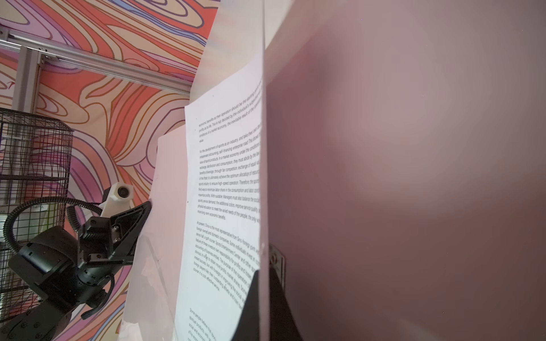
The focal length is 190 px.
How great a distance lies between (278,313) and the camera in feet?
0.215

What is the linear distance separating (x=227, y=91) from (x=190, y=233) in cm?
12.2

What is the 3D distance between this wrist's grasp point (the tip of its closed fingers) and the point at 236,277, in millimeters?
26

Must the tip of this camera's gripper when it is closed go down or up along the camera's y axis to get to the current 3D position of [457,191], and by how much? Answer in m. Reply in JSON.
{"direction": "up", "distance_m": 0.046}

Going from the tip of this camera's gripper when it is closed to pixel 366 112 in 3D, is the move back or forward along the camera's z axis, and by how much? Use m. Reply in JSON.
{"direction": "back", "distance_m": 0.031}

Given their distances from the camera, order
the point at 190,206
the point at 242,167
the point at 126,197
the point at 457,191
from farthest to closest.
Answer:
the point at 126,197 > the point at 190,206 > the point at 242,167 > the point at 457,191

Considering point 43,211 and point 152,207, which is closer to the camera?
point 152,207

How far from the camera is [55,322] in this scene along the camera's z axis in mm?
275

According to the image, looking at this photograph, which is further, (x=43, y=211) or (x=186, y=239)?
(x=43, y=211)

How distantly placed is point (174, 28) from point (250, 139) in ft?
1.485

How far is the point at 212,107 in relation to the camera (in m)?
0.167

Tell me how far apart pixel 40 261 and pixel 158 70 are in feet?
1.670

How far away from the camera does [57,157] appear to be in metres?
0.480

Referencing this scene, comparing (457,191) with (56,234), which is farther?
(56,234)

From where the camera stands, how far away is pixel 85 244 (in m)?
0.284

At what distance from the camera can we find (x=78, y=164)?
20.39 inches

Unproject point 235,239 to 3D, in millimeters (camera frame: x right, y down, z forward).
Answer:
(-17, 41, 121)

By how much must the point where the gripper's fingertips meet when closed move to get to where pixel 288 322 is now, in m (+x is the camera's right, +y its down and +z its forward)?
(0.009, -0.004, -0.033)

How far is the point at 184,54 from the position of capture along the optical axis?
1.666ft

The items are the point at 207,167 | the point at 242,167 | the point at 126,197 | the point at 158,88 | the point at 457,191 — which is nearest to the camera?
the point at 457,191

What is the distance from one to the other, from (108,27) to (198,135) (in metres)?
0.474

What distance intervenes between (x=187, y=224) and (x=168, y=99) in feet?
1.862

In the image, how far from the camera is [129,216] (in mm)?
307

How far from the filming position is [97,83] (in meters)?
0.546

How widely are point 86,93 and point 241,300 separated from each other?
695 mm

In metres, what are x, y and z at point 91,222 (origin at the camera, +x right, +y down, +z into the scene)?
(-0.260, 0.074, 0.292)

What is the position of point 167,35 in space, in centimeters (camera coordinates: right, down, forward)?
(-22.1, -29.5, 44.9)
